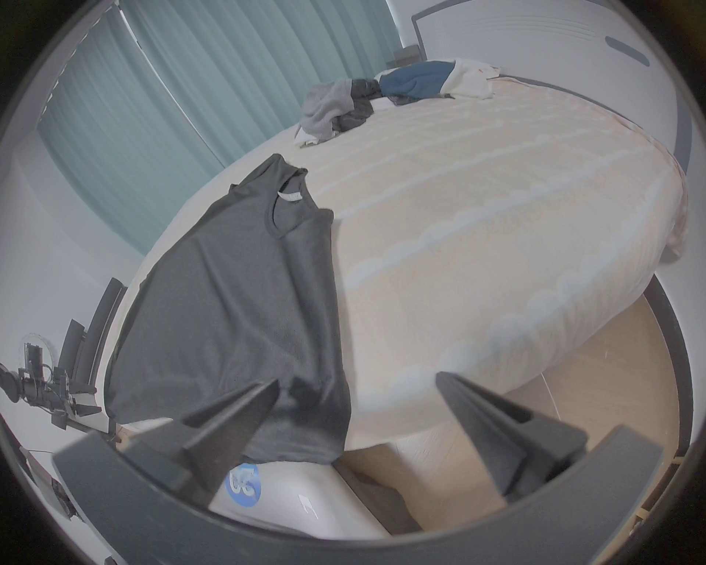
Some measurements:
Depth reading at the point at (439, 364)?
9.0cm
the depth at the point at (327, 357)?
10.9cm
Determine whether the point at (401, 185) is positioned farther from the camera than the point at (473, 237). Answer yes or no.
yes
